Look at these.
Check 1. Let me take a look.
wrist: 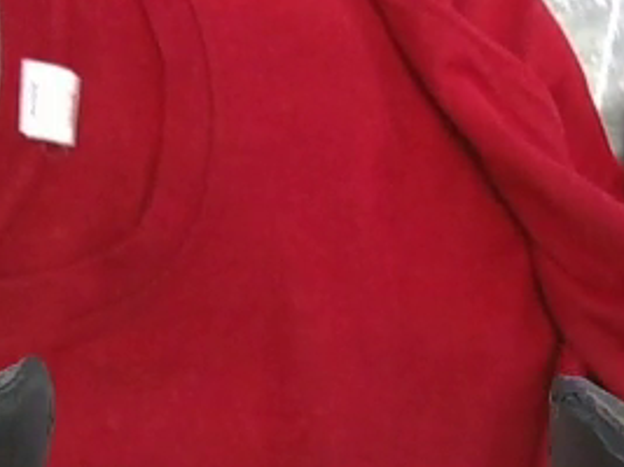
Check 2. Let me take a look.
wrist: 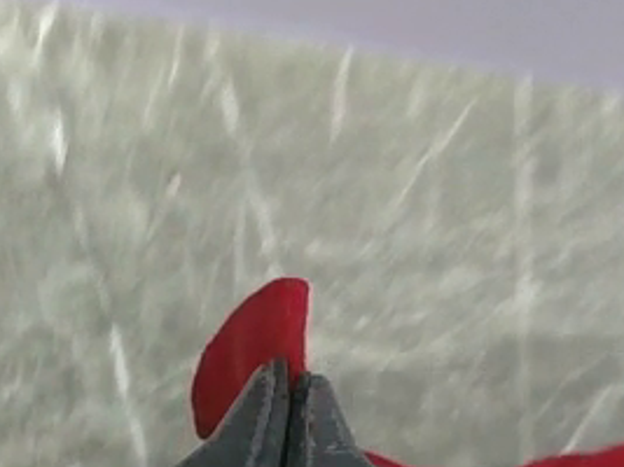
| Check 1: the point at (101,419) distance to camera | 321 mm. |
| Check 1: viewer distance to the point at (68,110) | 332 mm. |
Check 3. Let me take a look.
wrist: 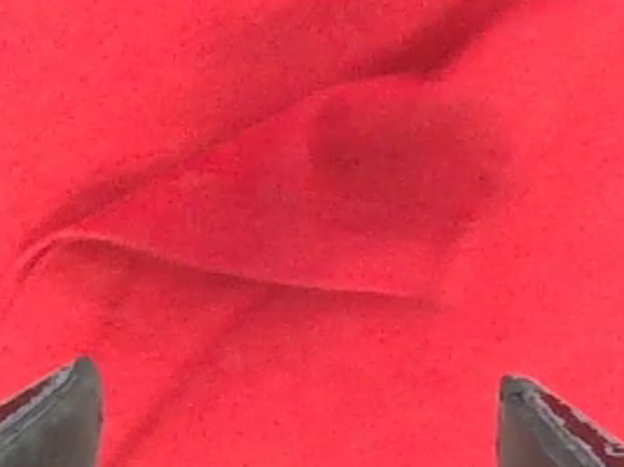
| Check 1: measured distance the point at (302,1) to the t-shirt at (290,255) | 106 mm. |
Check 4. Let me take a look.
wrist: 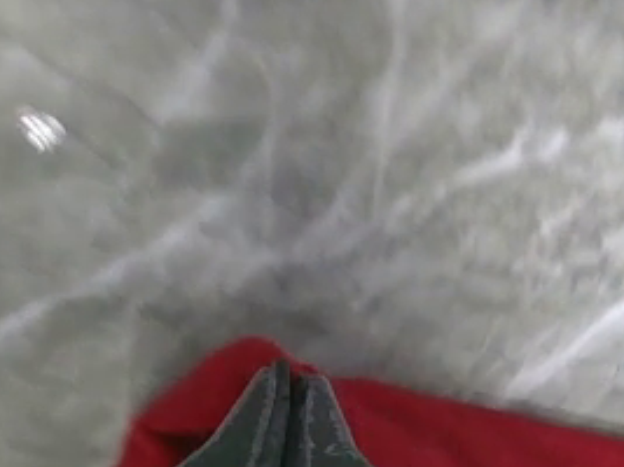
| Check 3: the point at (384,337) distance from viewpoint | 262 mm. |
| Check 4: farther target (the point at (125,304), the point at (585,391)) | The point at (585,391). |
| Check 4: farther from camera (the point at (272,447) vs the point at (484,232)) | The point at (484,232). |
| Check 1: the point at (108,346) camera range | 326 mm. |
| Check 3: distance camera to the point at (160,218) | 237 mm. |
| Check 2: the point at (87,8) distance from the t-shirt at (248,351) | 358 mm. |
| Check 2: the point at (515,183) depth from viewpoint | 607 mm. |
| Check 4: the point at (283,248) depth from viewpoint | 187 mm. |
